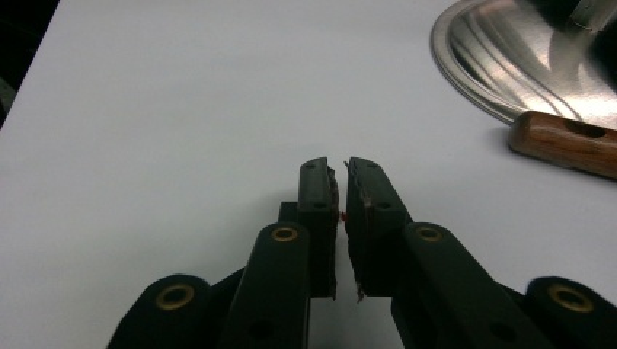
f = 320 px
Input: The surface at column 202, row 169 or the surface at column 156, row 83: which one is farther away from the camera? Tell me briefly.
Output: The surface at column 156, row 83 is farther.
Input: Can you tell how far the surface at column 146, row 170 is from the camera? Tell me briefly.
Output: 14.3 cm from the camera.
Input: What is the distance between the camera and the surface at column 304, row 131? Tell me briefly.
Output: Close to 15.3 cm.
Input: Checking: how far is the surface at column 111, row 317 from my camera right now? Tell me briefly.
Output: The surface at column 111, row 317 sits about 10.7 cm away.
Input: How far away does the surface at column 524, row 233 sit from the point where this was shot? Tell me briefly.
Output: I'd estimate 11.8 cm.
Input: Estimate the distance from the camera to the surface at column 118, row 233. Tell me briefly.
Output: About 12.5 cm from the camera.
